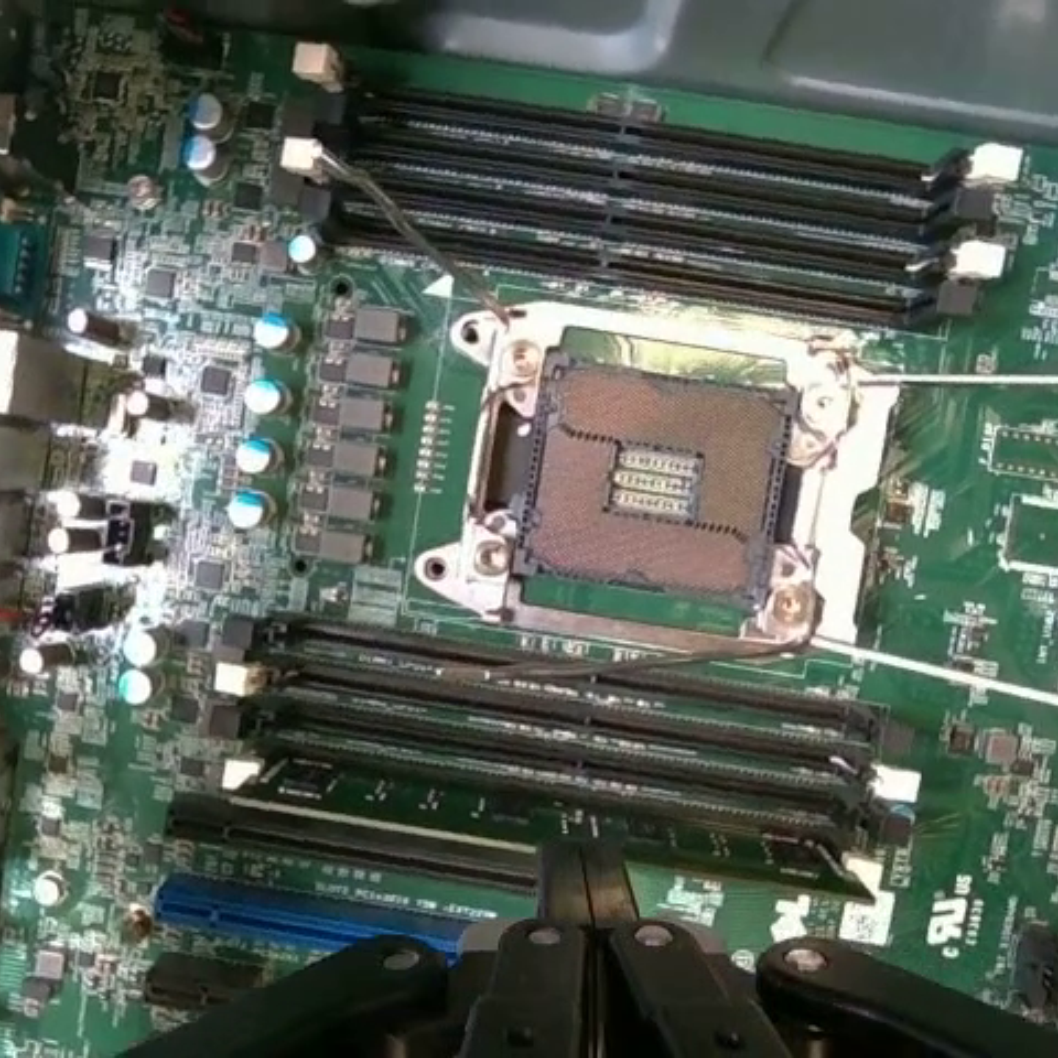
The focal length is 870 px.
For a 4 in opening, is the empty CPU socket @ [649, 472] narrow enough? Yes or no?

Yes

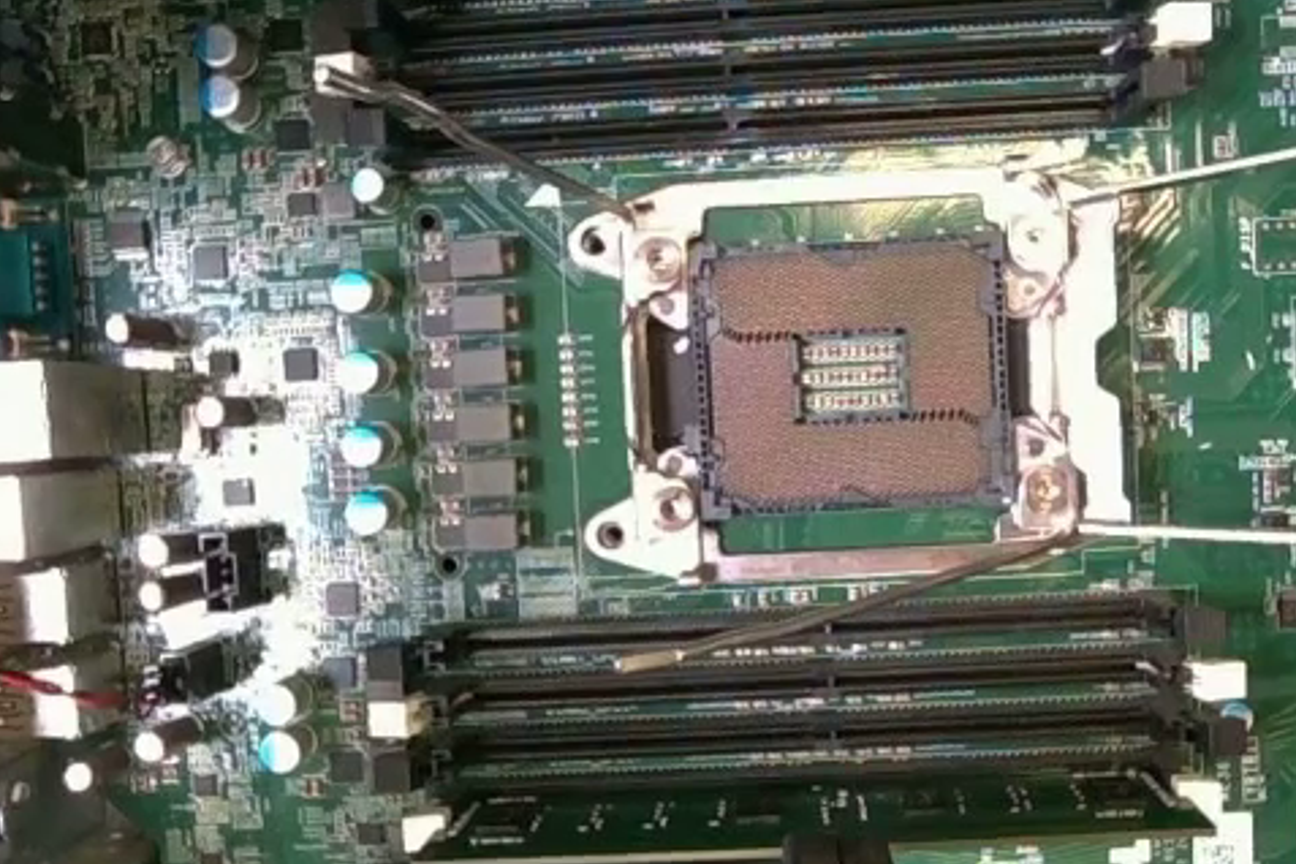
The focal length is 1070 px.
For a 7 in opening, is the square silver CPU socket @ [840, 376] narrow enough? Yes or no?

Yes

